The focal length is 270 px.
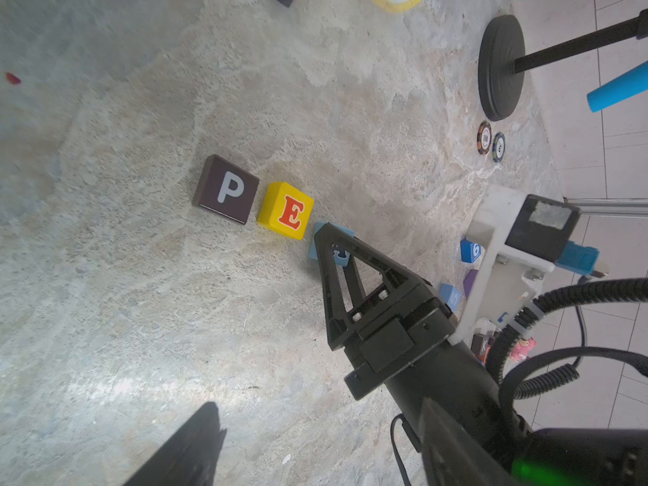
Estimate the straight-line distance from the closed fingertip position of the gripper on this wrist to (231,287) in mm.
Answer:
110

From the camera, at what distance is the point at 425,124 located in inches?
11.53

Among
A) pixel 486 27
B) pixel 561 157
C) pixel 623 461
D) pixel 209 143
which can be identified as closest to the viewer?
pixel 623 461

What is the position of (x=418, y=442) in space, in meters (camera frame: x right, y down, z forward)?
(0.056, 0.111, 0.157)

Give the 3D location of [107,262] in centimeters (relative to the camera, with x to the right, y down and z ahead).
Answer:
(-11.0, 0.9, 13.7)

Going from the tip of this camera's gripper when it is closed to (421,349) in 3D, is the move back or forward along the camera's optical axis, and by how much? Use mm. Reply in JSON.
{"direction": "forward", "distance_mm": 56}

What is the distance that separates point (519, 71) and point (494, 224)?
1.085 feet

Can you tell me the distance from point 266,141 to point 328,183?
60mm

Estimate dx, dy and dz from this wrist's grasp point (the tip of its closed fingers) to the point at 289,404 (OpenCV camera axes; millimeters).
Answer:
(-29, 73, 130)

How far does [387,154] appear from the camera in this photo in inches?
10.34

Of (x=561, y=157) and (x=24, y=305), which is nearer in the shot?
(x=24, y=305)

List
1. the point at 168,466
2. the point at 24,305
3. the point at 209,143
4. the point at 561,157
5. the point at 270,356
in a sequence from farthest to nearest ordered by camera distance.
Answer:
the point at 561,157 → the point at 270,356 → the point at 209,143 → the point at 24,305 → the point at 168,466

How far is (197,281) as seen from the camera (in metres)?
0.166

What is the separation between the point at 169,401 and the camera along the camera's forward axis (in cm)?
16.4

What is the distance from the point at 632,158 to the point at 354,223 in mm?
711

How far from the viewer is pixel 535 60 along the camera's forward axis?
35.7cm

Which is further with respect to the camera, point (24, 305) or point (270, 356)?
point (270, 356)

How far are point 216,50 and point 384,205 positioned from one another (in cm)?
17.7

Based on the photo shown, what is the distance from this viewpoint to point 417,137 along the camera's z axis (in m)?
0.288

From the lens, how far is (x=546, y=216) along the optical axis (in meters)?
0.162

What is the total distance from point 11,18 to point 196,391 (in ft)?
0.620

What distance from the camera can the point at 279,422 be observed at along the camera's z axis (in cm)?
21.9

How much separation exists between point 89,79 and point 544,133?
68.8cm

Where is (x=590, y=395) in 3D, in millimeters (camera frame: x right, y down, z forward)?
(631, 338, 631)

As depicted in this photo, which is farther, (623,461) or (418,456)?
(418,456)

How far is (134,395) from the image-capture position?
15.1 centimetres

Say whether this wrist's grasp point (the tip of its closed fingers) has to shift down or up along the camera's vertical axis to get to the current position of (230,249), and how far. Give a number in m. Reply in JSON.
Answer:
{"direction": "up", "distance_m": 0.050}
